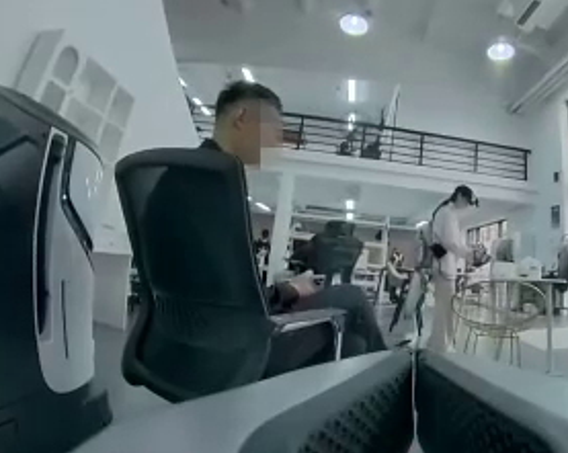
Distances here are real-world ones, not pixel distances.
- How far does point [462, 64] sit from point [201, 76]? Roughly is fine. Tell me briefly.
- It's about 6.2 m.
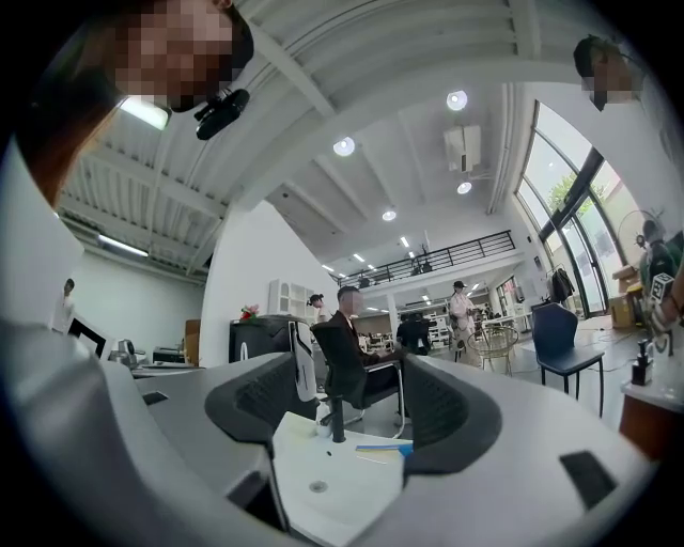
- How far does point [432, 140] sit from point [430, 193]? Roughly is fine. Tell me briefly.
- It's about 2.3 m.
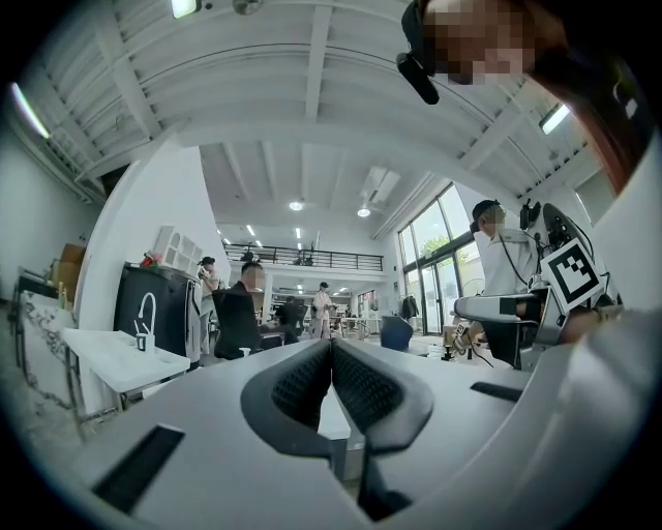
- How far does point [342, 247] sit from point [364, 244]? Roughly is fine. Tell me briefly.
- It's about 1.2 m.
